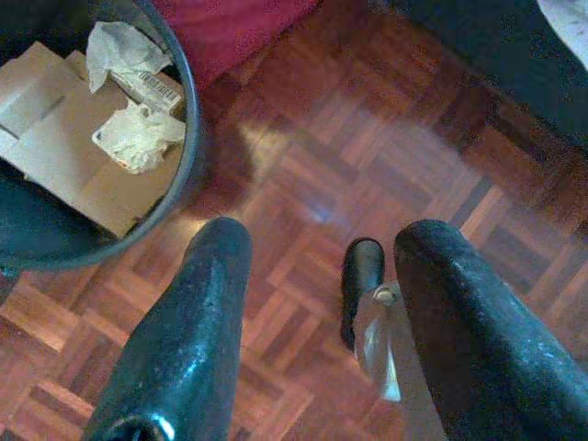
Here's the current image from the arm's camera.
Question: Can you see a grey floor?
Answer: no

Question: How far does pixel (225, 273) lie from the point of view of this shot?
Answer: 73 millimetres

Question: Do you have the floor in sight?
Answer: yes

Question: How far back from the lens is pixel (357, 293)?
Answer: 587 millimetres

